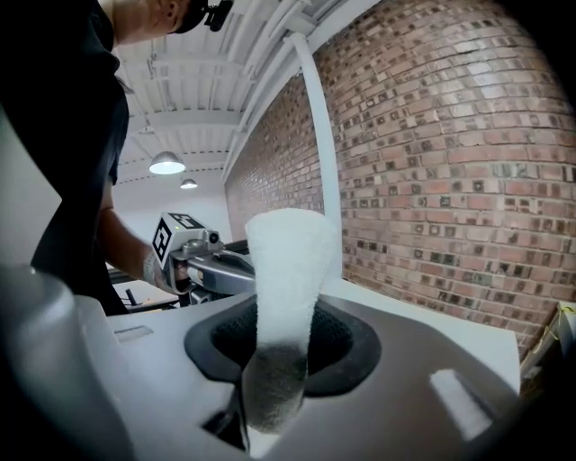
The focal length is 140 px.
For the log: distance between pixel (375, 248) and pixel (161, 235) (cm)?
Approximately 87.4 centimetres
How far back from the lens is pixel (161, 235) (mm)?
Approximately 147 millimetres
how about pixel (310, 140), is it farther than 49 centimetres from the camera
Yes
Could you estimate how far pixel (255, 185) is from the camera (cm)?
Approximately 211.1 centimetres
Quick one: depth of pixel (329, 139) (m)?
Approximately 0.666 metres
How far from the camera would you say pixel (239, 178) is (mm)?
Approximately 2768 millimetres
